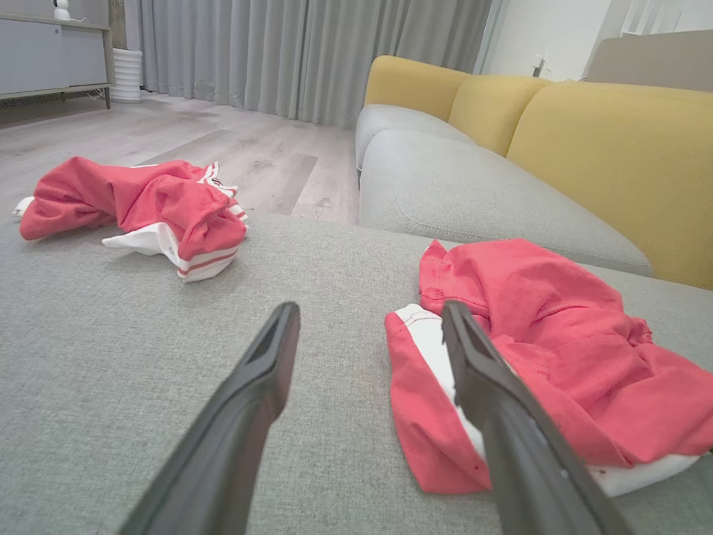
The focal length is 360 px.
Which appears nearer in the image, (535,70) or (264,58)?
(535,70)

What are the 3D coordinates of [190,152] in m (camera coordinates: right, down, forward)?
(-0.866, -0.601, 1.942)

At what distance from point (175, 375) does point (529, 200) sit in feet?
2.54

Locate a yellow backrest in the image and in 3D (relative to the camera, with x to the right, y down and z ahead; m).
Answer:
[674,163], at (0.679, -0.223, 0.740)

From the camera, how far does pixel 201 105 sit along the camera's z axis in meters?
3.28

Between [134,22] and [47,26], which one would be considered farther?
[134,22]

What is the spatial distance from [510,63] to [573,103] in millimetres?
1631

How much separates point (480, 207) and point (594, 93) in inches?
30.38

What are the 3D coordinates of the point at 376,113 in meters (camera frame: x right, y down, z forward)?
(0.116, -0.890, 2.127)

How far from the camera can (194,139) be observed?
2206mm

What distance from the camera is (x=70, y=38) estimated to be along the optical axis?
6.712 feet

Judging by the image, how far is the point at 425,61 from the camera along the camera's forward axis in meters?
3.37

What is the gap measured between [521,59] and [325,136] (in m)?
1.51

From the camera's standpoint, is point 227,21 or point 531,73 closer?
point 531,73

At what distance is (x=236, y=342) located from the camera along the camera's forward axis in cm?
23.5

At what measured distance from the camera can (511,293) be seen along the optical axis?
247mm

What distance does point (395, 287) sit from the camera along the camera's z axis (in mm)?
323

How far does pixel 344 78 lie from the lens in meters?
3.44
